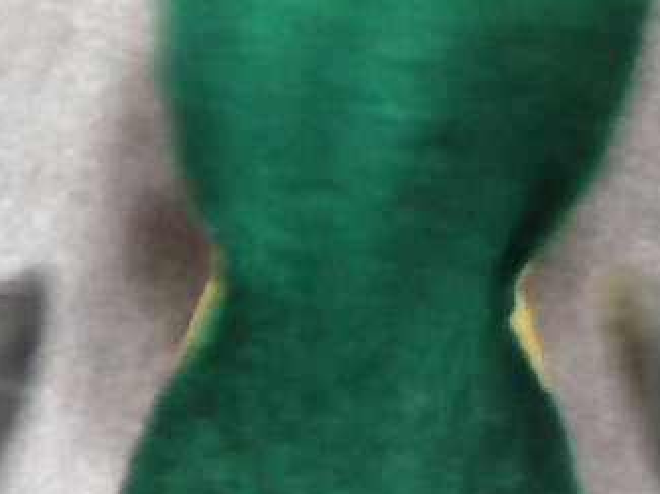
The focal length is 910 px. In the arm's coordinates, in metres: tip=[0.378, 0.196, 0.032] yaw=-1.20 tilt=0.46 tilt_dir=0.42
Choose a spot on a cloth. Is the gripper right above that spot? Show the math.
Cloth: at (388, 155)
Spot straight below the gripper: (332, 288)
Error right in the image ≈ 0.007 m
Error up in the image ≈ 0.019 m
Image right, in the arm's axes = (cos(yaw), sin(yaw)) = (cos(-1.20), sin(-1.20)) = (0.362, -0.932)
Image up, in the arm's axes = (-sin(yaw), cos(yaw)) = (0.932, 0.362)
Move = error right * image right + error up * image up = 0.007 * (0.362, -0.932) + 0.019 * (0.932, 0.362) = (0.020, 0.000) m
Target = tip + move = (0.378, 0.196) + (0.020, 0.000) = (0.398, 0.196) m
Distance to move = sqrt(0.020^2 + 0.000^2) = 0.02000 m
Lined up (within 0.02 m)? 0.02000 >= 0.02, so no
